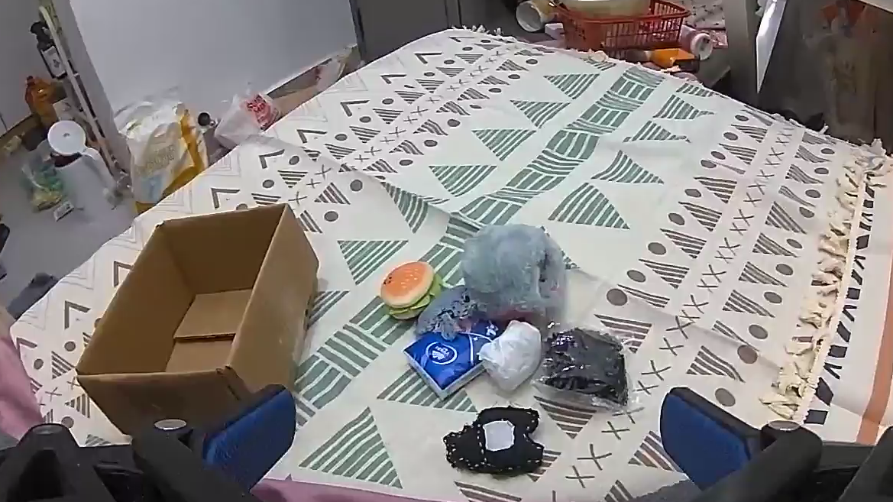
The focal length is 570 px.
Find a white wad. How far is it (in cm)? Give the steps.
Location: (511, 354)
Edge pixels: (489, 376), (539, 333)
Span in the image = sqrt((539 - 489)^2 + (376 - 333)^2) = 66 px
True span ≈ 4.9 cm
Depth = focal length * true span / span in the image = 570 * 4.9 / 66 = 42.3 cm
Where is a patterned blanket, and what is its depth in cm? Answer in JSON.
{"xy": [574, 147], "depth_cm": 65.0}
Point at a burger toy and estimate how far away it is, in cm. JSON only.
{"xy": [412, 288], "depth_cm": 47.1}
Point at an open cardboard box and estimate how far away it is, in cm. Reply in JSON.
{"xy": [200, 319], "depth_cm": 51.5}
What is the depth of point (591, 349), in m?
0.409
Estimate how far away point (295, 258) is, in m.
0.478
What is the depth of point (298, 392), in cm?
44.4
